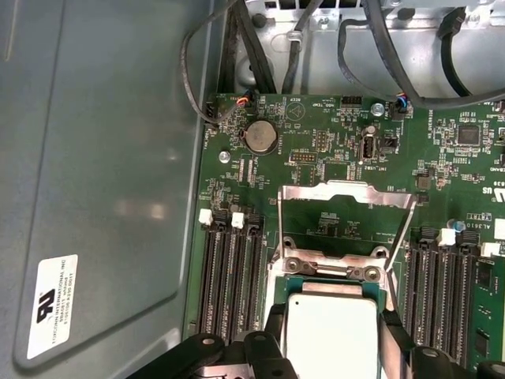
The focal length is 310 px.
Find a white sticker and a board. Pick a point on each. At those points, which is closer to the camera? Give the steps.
White sticker: pixel (51, 313), depth: about 10.2 cm
Board: pixel (439, 155), depth: about 18.2 cm
Compare the depths: 10.2 < 18.2
Answer: white sticker
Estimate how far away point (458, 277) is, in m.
0.172
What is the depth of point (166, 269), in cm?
18.1
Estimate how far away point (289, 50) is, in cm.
22.1
